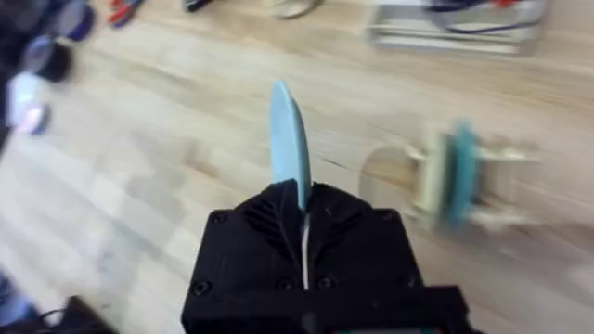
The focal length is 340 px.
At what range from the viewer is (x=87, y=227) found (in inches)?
24.77

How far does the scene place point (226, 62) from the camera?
577mm

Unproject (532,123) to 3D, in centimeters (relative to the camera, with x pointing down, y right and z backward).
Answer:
(-4.2, 25.3, -37.2)

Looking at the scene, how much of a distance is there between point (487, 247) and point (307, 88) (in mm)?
308

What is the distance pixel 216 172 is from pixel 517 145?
16.01 inches

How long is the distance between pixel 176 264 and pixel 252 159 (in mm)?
205

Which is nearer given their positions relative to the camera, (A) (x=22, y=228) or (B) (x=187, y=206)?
(B) (x=187, y=206)

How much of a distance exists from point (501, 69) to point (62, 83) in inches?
34.00

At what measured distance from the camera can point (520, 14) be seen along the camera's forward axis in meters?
0.36

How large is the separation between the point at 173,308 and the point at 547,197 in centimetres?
51.2

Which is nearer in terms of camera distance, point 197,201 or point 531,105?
point 531,105

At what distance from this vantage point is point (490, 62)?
1.319 ft

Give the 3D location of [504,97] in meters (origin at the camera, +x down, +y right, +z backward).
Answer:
(-0.074, 0.233, -0.388)

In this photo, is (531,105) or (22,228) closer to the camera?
(531,105)

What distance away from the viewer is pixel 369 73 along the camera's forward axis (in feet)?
1.52

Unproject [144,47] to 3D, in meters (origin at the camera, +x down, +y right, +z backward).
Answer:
(-0.229, -0.313, -0.679)

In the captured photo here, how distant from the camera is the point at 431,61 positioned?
43.2 centimetres

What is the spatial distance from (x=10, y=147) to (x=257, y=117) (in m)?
0.68

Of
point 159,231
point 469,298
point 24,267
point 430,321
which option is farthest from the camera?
point 24,267

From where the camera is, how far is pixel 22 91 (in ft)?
2.73

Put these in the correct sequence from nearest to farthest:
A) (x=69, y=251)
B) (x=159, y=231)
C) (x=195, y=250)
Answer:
(x=195, y=250)
(x=159, y=231)
(x=69, y=251)

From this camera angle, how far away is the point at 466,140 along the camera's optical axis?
0.30 m

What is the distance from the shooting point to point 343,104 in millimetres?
471
